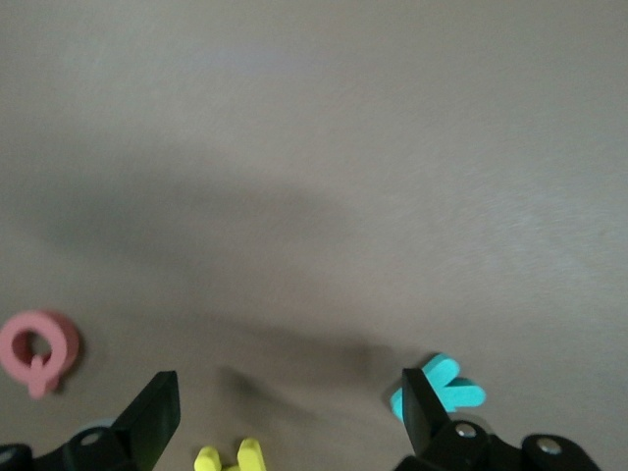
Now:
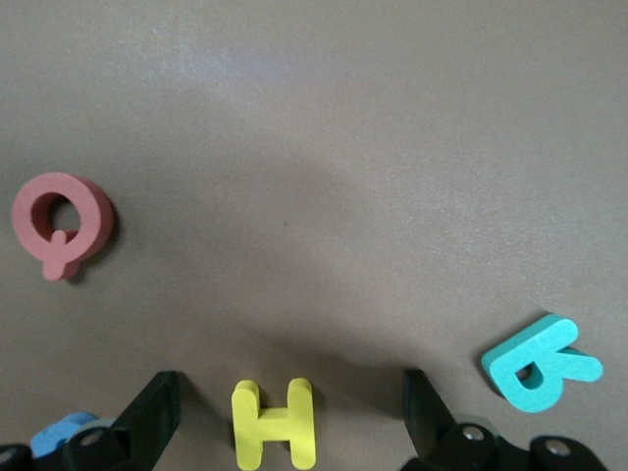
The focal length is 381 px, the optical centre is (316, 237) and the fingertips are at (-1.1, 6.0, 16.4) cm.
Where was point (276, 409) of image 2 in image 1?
[230, 467]
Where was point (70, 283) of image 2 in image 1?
[52, 394]
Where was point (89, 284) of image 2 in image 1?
[69, 391]
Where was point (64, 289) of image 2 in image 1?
[48, 401]
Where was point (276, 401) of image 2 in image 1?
[231, 459]
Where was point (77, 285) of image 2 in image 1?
[58, 394]
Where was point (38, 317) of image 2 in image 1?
[32, 426]
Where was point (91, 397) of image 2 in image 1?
out of view
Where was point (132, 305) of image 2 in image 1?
[106, 402]
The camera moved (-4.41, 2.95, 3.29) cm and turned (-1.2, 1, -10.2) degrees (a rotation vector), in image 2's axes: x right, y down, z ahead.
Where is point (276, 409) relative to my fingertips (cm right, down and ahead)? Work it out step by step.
In image 1: (230, 467)
Lens distortion: small
With the camera's turn undone = (230, 467) rotated by (1.2, -1, 10.2) degrees = (186, 438)
Parallax in x = 186 - 276 = -90 px
Pixels from centre = 186 - 316 = -130 px
Depth = (focal length * move right - pixels from centre * move ahead) / parallax = (381 * (-4.41) - (-130) * 3.29) / (-90) = (-1680.21 - (-427.7)) / (-90) = -1252.51 / (-90) = 13.9 cm
Right of the camera = (x - centre x) * depth / focal length = (276 - 316) * 13.9 / 381 = -1.5 cm
Down from the camera = (y - centre y) * depth / focal length = (409 - 237) * 13.9 / 381 = 6.3 cm
Offset = (right, down, depth) - fingertips = (-1.5, 6.3, 13.9) - (-1.1, 6.0, 16.4) = (-0.4, 0.3, -2.5) cm
Between the fingers? maybe
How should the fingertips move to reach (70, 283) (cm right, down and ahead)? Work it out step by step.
In image 1: (52, 394)
Lens distortion: small
With the camera's turn undone = (52, 394) rotated by (1.2, -1, 10.2) degrees = (21, 337)
Parallax in y = 337 - 283 = 54 px
Pixels from centre = 337 - 237 = 100 px
Depth = (focal length * move down - pixels from centre * move ahead) / parallax = (381 * 2.95 - 100 * 3.29) / 54 = (1123.95 - 329) / 54 = 794.95 / 54 = 14.7 cm
Right of the camera = (x - centre x) * depth / focal length = (70 - 316) * 14.7 / 381 = -9.5 cm
Down from the camera = (y - centre y) * depth / focal length = (283 - 237) * 14.7 / 381 = 1.8 cm
Offset = (right, down, depth) - fingertips = (-9.5, 1.8, 14.7) - (-1.1, 6.0, 16.4) = (-8.4, -4.2, -1.7) cm
Between the fingers? no
